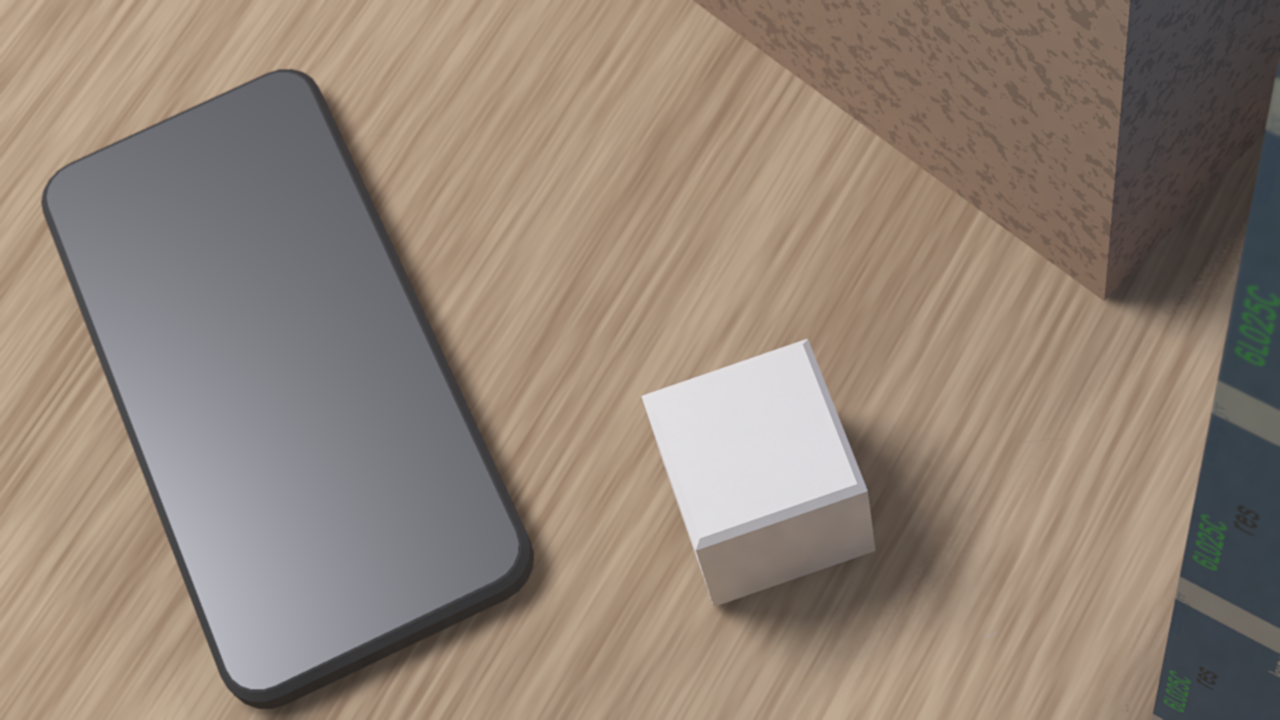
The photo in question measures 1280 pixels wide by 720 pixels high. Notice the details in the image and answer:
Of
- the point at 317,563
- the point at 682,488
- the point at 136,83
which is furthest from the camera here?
the point at 136,83

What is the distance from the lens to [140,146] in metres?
0.530

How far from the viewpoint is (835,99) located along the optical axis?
1.696 feet

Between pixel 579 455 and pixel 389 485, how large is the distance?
40 millimetres

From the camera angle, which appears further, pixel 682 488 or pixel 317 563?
pixel 317 563

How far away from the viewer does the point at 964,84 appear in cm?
46.2

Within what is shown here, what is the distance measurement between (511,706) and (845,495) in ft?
0.270

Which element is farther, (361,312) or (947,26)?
(361,312)

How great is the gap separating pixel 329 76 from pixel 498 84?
40mm

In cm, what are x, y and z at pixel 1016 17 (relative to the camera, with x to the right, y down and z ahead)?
(6.8, -6.2, 42.5)

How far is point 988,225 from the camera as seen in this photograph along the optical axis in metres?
0.501

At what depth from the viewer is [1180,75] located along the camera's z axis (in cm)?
43.5

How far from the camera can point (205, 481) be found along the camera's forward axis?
49.1 cm

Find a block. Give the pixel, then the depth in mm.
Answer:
(761, 472), 446 mm

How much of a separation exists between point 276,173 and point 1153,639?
21.5 centimetres

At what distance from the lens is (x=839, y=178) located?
0.511 meters

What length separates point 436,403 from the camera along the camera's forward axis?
1.612ft

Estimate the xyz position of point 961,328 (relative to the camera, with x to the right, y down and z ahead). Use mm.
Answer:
(67, -7, 491)
